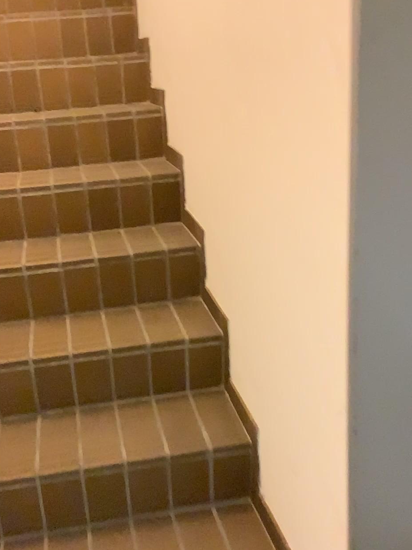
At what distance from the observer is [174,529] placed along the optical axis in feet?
5.59

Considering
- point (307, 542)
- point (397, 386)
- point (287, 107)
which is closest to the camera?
point (397, 386)

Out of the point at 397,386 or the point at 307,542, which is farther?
the point at 307,542

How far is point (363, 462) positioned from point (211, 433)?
795 mm

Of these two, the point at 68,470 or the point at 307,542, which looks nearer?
the point at 307,542

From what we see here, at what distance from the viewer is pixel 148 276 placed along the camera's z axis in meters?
2.14

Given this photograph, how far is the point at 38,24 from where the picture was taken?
2.98 m

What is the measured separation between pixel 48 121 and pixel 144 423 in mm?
1268

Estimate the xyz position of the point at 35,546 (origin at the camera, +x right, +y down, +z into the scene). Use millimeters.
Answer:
(-410, 652, 1659)

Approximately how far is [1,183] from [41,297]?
54 cm

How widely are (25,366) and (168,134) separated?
3.41 feet

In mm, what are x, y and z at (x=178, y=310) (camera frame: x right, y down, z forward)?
(-84, 107, 2117)

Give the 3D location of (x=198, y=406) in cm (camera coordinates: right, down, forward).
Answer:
(-2, 36, 193)

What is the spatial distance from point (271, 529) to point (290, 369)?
46 centimetres

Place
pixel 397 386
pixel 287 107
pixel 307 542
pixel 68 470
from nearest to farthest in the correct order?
pixel 397 386, pixel 287 107, pixel 307 542, pixel 68 470

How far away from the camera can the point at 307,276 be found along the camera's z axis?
1.23 meters

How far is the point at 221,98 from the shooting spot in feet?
5.62

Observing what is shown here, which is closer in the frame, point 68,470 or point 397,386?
point 397,386

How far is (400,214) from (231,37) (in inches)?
30.8

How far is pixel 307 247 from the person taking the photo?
1.21m

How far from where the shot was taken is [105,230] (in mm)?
2297

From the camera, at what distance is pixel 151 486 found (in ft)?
5.55

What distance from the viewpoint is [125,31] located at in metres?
2.91
